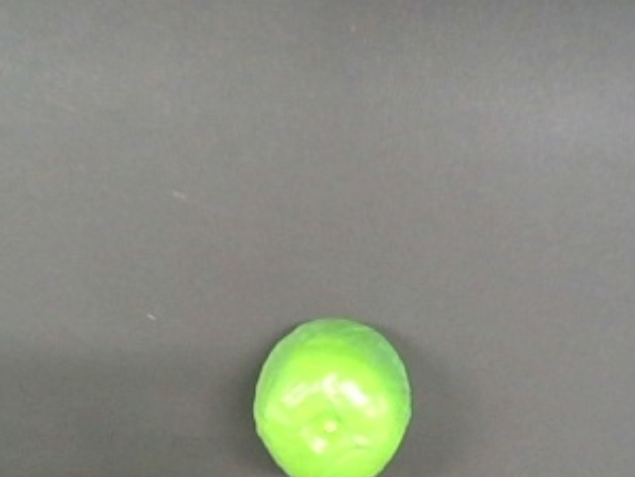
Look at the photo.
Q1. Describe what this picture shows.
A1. A shiny, round, bright green object that looks like a fruit sits on a plain dark grey surface, slightly cut off by the bottom edge of the photo.

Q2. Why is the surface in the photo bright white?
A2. It isn't; it's dark grey.

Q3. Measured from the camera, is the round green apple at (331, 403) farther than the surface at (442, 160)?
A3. no

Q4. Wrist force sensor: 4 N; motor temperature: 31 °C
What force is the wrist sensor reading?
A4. The wrist force sensor reads 4 N.

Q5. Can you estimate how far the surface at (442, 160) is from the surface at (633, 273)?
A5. approx 11.3 centimeters

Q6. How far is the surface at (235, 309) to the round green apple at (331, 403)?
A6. Estimated: 9.8 centimeters.

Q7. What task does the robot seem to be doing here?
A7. It may be getting ready to pick up the round green object, though no gripper is in view.

